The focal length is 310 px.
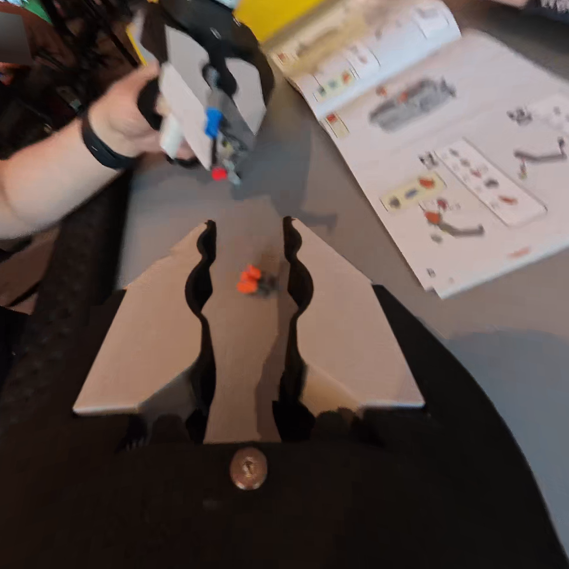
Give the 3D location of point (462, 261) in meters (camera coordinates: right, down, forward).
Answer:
(0.089, -0.013, 0.169)

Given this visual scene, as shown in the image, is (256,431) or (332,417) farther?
(256,431)

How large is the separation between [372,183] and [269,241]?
0.269 feet

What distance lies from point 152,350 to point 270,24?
470 mm

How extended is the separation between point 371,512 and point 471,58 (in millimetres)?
279

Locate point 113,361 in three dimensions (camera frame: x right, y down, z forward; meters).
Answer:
(-0.040, 0.017, 0.071)

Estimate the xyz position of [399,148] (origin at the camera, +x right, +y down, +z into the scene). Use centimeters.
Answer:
(7.7, -9.4, 21.3)

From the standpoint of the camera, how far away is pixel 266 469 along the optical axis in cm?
5.4

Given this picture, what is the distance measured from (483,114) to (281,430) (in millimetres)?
223

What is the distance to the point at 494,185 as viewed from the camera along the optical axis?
0.587ft

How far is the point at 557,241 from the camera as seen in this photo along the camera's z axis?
156 mm

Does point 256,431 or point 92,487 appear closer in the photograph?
point 92,487

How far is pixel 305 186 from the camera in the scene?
9.43 inches

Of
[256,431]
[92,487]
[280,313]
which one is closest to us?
[92,487]

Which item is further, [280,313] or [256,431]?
[280,313]

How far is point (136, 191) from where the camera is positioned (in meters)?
0.353

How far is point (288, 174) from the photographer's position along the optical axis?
25.4 centimetres

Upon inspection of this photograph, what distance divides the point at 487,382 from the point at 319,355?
10.5 cm

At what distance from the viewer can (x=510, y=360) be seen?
0.146 meters

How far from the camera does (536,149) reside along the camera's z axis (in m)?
0.178

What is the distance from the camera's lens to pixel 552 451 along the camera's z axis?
130 millimetres

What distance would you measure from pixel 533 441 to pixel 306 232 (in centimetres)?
11.4

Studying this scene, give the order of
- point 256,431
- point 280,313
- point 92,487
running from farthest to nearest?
point 280,313 > point 256,431 > point 92,487
